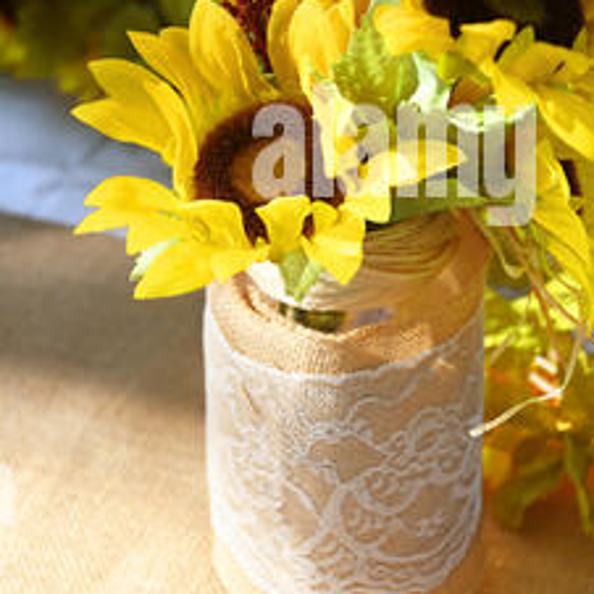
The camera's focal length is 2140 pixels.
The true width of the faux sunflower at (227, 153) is 4 inches.
